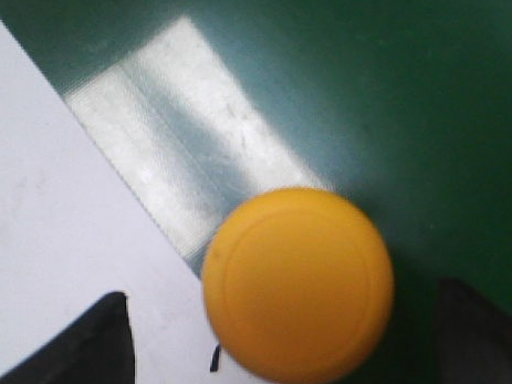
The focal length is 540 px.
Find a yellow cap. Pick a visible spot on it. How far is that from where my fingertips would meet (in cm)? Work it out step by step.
Where the fingertips would meet: at (292, 329), depth ~ 11.7 cm
Yellow cap: at (299, 286), depth ~ 10.5 cm
Forward = object depth - fingertip depth = 10.5 - 11.7 = -1.2 cm
Right of the fingertips ~ 0.1 cm
Down from the fingertips ~ -1.2 cm
Straight-line distance = sqrt(forward**2 + right**2 + down**2) = sqrt((-1.2)**2 + 0.1**2 + (-1.2)**2) = 1.7 cm
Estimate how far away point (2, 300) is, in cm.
25.6
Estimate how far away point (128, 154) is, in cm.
18.6
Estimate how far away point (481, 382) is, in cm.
9.3
